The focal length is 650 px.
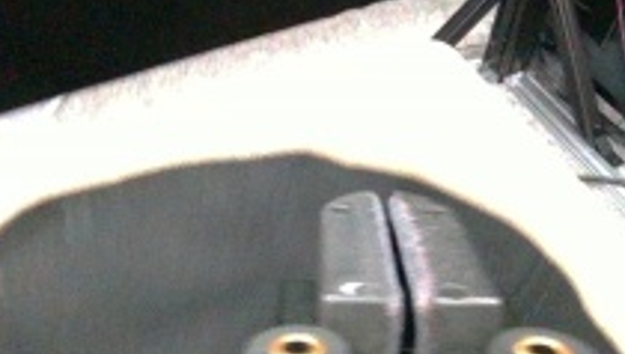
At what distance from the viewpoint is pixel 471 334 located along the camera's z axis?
0.255 feet

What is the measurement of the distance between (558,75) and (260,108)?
121.6cm

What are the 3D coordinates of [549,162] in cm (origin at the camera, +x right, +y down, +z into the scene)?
(18.7, -1.1, 50.9)

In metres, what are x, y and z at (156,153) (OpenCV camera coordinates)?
(-0.124, -0.019, 0.515)

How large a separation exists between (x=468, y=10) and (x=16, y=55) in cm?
91.5

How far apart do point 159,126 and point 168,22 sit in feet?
2.55

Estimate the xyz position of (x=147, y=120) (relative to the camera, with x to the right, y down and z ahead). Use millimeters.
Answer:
(-137, -47, 540)

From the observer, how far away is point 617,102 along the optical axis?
1.45 m

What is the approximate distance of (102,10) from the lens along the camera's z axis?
45.91 inches

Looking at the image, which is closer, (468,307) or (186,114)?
(468,307)

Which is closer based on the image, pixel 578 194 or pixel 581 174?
pixel 578 194

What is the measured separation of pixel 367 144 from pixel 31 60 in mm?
867

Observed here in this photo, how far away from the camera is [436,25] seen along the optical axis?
4.728 ft

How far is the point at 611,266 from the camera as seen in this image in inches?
17.55

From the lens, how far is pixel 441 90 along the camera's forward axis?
564 millimetres

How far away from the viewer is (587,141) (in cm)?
143.2

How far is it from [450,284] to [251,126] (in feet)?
1.52

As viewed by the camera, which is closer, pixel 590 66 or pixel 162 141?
pixel 162 141

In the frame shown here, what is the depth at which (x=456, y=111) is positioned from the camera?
1.797 feet

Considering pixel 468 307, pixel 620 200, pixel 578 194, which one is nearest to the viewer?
pixel 468 307

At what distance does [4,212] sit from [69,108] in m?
0.80

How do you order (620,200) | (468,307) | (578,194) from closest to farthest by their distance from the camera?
(468,307), (578,194), (620,200)

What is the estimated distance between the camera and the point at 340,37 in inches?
55.32
